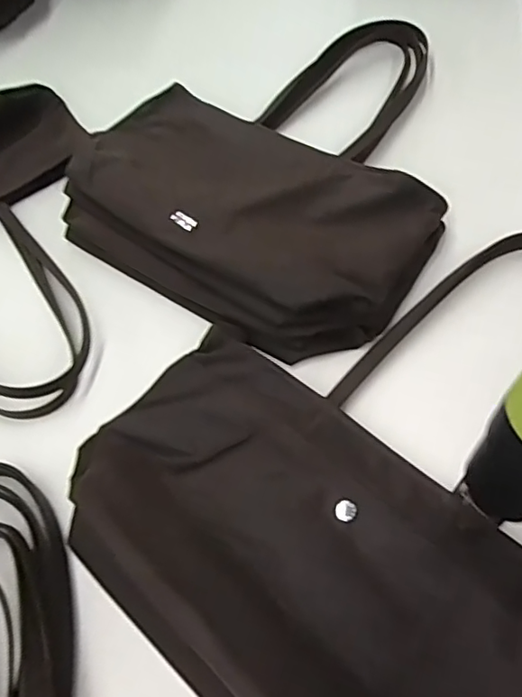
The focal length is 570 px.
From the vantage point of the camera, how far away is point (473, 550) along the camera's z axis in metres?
0.423

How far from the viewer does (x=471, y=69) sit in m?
0.723

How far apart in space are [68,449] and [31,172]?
13.78 inches

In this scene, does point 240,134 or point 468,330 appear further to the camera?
point 240,134

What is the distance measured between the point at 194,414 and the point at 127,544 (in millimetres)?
121

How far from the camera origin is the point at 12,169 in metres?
0.689

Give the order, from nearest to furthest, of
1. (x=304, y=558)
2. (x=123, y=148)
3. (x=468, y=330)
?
(x=304, y=558)
(x=468, y=330)
(x=123, y=148)

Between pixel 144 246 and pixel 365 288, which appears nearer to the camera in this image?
pixel 365 288

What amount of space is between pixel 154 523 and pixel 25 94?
566 mm

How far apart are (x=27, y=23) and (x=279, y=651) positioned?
964 mm

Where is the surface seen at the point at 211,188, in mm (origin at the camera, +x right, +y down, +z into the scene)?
(-53, -173, 607)

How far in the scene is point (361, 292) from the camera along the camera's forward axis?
0.510 m

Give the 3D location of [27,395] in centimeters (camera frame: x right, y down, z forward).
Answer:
(-21.1, 4.1, 53.6)

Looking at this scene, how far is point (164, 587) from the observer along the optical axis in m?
0.417

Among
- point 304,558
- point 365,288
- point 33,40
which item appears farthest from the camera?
point 33,40

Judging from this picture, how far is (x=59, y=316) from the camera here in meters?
0.595

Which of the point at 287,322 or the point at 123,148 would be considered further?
the point at 123,148

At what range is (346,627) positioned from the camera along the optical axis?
41.0 cm

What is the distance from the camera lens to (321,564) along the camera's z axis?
1.433ft

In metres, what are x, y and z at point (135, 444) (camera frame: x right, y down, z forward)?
(-0.106, 0.081, 0.502)

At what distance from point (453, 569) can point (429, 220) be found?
32.8cm

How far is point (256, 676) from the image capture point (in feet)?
1.272

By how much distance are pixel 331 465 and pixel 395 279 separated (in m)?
0.190
